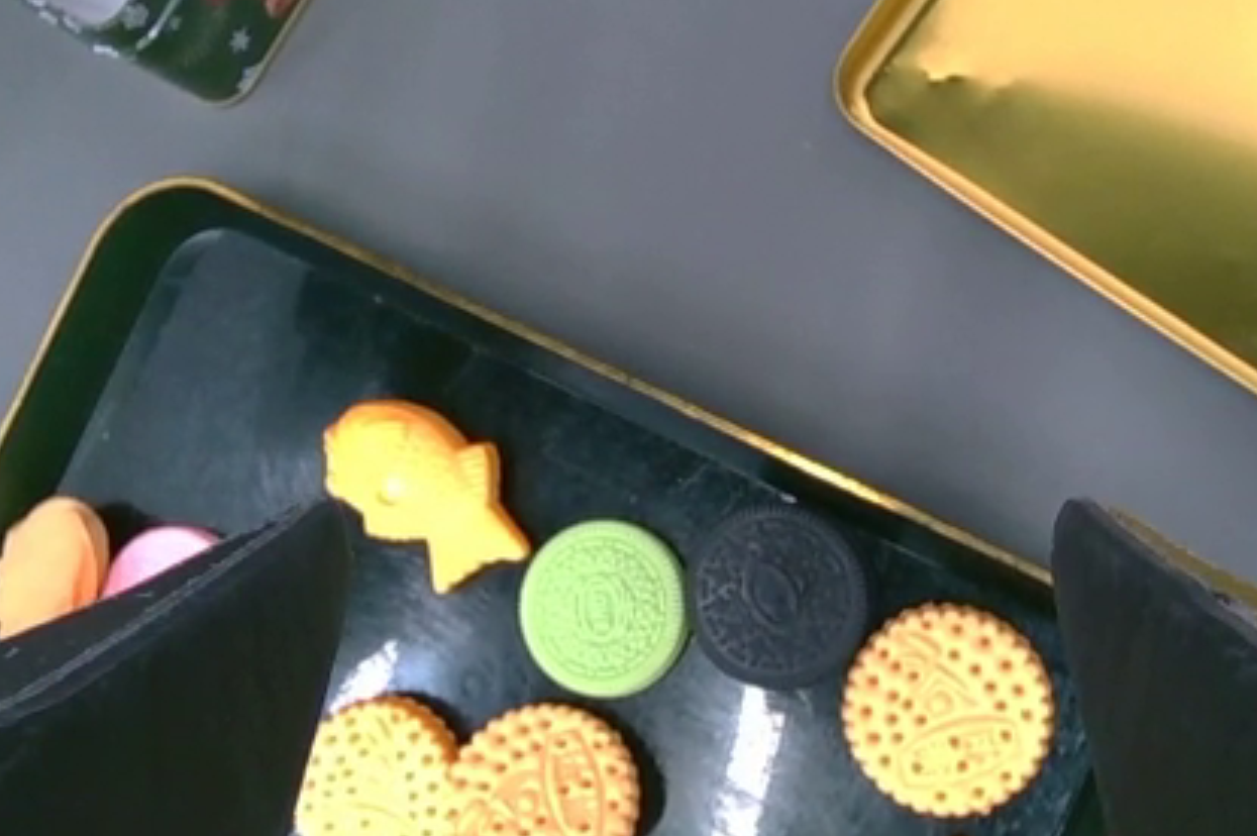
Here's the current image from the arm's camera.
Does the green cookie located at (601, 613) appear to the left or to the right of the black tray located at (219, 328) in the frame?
Right
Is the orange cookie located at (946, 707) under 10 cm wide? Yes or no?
Yes
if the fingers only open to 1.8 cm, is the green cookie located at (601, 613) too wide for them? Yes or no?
Yes
